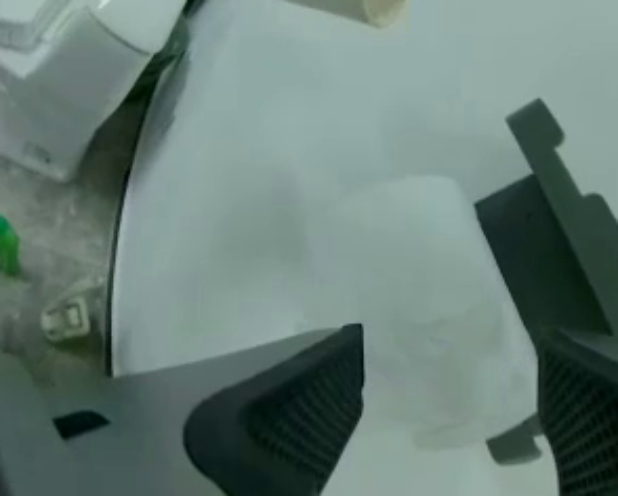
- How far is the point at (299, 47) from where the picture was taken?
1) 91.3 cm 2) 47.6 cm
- 2
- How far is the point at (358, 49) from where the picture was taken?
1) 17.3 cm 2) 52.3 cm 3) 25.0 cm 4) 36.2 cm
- 4
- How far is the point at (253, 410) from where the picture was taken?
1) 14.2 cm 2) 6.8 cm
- 2
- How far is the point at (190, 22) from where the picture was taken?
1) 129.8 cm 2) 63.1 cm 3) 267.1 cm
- 1
